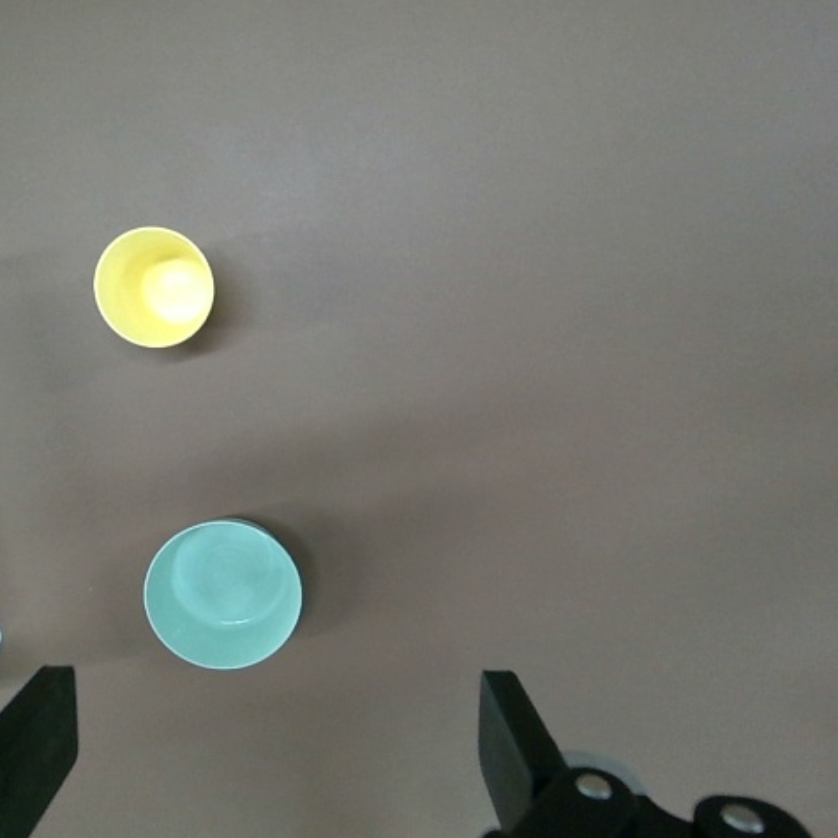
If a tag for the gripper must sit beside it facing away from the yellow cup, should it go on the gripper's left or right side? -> right
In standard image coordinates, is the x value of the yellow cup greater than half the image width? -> no
